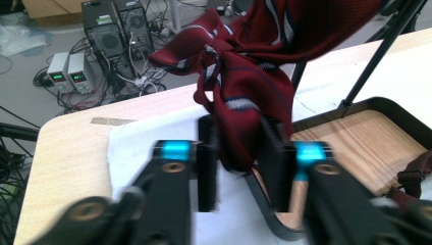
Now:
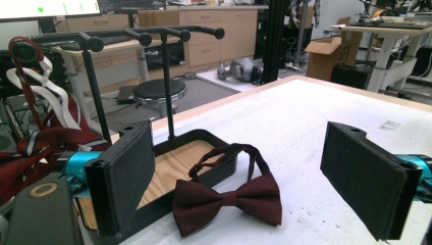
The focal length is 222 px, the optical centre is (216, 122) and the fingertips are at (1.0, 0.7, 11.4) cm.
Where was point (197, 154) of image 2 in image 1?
[377, 134]
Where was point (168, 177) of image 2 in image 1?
[345, 160]
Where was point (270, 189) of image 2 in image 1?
out of view
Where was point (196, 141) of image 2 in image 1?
[368, 111]
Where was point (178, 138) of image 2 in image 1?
[354, 106]
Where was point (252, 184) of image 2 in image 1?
out of view
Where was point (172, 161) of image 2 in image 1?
[345, 137]
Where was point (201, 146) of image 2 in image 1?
[379, 121]
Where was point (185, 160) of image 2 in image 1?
[363, 140]
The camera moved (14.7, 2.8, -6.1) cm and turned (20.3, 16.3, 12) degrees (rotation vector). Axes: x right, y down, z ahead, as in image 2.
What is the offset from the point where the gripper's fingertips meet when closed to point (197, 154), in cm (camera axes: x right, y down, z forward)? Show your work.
Same point in image 1: (377, 134)
Lens distortion: small
Corrected for the turn = (377, 134) rotated by (-20.3, -16.3, -12) degrees = (308, 184)
Disparity in x = 308 - 197 = 111 px
Pixels from centre = 308 - 216 = 92 px
Depth = (focal length * move right - pixels from centre * move ahead) / disparity = (222 * 14.7 - 92 * (-6.1)) / 111 = (3263.4 - (-561.2)) / 111 = 3824.6 / 111 = 34.5 cm
Right of the camera = (x - centre x) * depth / focal length = (197 - 216) * 34.5 / 222 = -3.0 cm
Down from the camera = (y - centre y) * depth / focal length = (154 - 122) * 34.5 / 222 = 5.0 cm
From the fingertips = (right, down, depth) - fingertips = (-3.0, 5.0, 34.5) - (1.0, 0.7, 11.4) = (-4.0, 4.3, 23.1) cm
Would closing now pinch that exact spot? no
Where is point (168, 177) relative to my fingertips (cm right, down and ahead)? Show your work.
Same point in image 1: (345, 160)
Lens distortion: small
Corrected for the turn = (345, 160) rotated by (-20.3, -16.3, -12) degrees = (292, 217)
Disparity in x = 292 - 168 = 124 px
Pixels from centre = 292 - 216 = 76 px
Depth = (focal length * move right - pixels from centre * move ahead) / disparity = (222 * 14.7 - 76 * (-6.1)) / 124 = (3263.4 - (-463.6)) / 124 = 3727 / 124 = 30.1 cm
Right of the camera = (x - centre x) * depth / focal length = (168 - 216) * 30.1 / 222 = -6.5 cm
Down from the camera = (y - centre y) * depth / focal length = (177 - 122) * 30.1 / 222 = 7.5 cm
From the fingertips = (right, down, depth) - fingertips = (-6.5, 7.5, 30.1) - (1.0, 0.7, 11.4) = (-7.5, 6.8, 18.7) cm
Would closing now pinch that exact spot? no
